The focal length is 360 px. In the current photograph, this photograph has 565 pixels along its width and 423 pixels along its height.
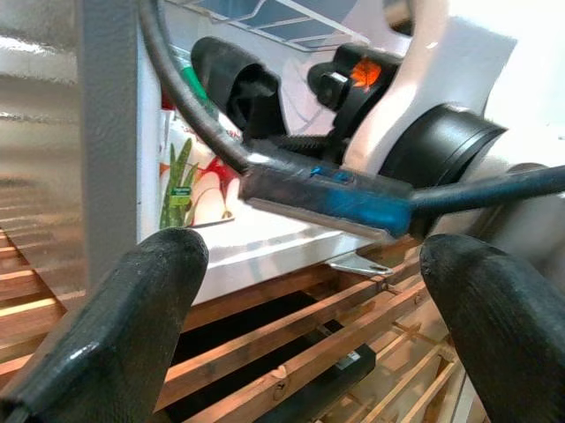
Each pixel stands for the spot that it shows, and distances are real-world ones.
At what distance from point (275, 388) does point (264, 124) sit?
0.125m

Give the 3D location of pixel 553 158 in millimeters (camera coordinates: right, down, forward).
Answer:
(62, -13, 84)

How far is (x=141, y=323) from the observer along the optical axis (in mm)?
64

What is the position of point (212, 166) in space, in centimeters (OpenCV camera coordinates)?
(-4.7, -3.0, 22.8)

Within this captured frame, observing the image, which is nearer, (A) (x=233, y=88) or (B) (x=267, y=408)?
(A) (x=233, y=88)

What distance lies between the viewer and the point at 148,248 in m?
0.078

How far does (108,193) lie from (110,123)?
0.028m

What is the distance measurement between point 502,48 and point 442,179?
0.046 meters

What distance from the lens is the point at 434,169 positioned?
0.341 ft

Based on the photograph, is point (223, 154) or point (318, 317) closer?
point (223, 154)

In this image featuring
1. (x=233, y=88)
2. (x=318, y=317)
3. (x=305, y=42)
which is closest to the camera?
(x=233, y=88)

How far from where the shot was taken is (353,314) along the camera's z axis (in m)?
0.262

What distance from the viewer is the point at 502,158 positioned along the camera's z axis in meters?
0.091

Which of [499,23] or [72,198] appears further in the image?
[72,198]

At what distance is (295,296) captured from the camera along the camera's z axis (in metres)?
0.279

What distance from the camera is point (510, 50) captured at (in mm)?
111

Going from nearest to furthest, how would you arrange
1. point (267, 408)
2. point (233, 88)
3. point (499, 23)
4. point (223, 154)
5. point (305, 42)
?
1. point (223, 154)
2. point (499, 23)
3. point (233, 88)
4. point (267, 408)
5. point (305, 42)

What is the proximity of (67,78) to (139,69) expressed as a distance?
29mm

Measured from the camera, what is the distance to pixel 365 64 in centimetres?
11.9

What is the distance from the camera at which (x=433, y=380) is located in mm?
489

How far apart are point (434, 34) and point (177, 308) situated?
96 mm

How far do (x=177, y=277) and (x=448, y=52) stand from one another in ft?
0.304

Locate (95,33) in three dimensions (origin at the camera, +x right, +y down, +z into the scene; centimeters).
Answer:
(-6.6, -6.3, 12.4)
